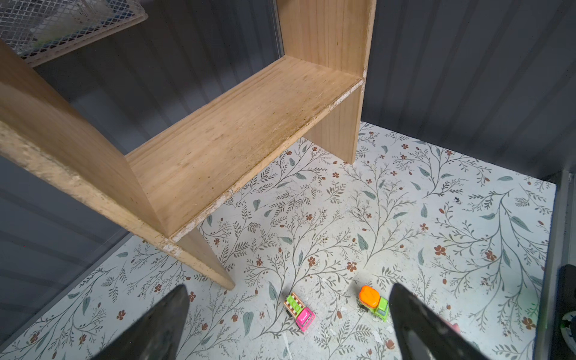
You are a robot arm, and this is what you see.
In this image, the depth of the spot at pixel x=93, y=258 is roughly 493 mm.
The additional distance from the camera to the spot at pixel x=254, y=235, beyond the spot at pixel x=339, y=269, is 67 mm.
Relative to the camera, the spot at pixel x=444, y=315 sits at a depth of 318 mm.
